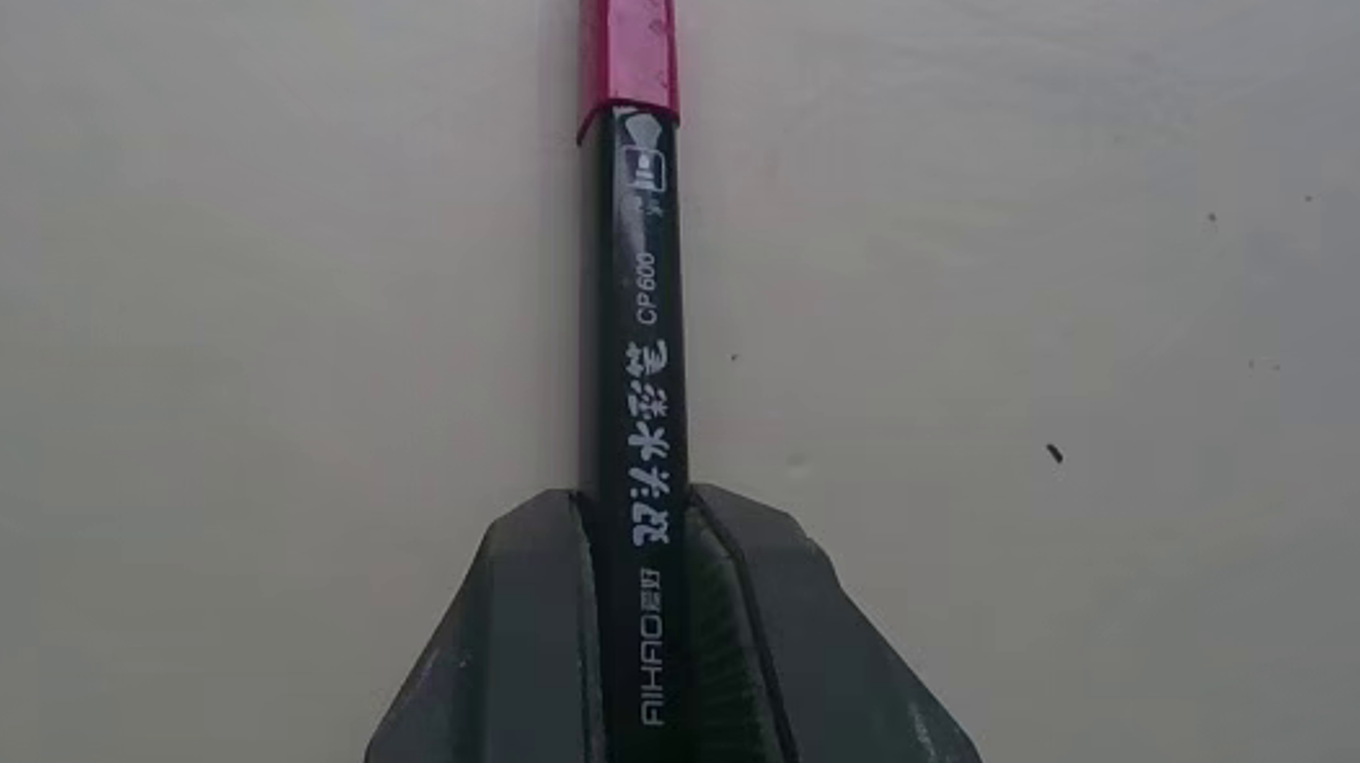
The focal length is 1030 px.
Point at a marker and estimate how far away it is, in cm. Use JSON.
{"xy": [639, 415], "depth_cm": 10.0}
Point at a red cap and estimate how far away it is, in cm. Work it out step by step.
Position in the image: (626, 9)
Edges: (580, 10), (673, 10)
Size in the image = 673 − 580 = 93 px
True size ≈ 1.1 cm
Distance from the camera = focal length × true size / size in the image = 1030 × 1.1 / 93 = 12.2 cm
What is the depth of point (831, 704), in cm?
6.7
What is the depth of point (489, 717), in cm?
6.5
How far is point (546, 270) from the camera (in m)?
0.115
